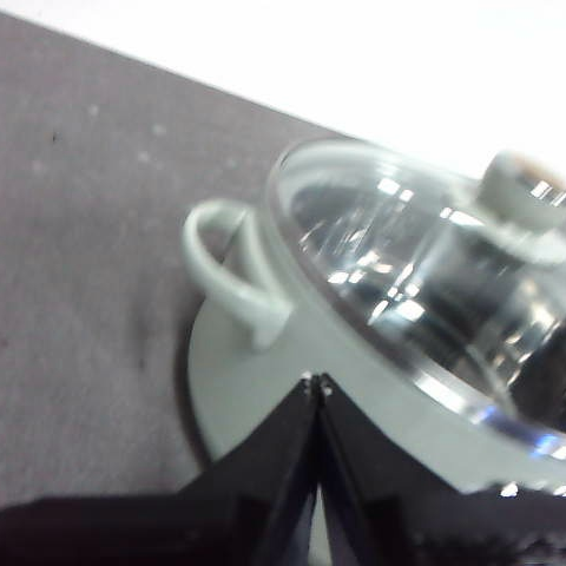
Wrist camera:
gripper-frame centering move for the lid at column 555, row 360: right by 14.3 cm / down by 8.3 cm
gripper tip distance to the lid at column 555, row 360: 23.7 cm
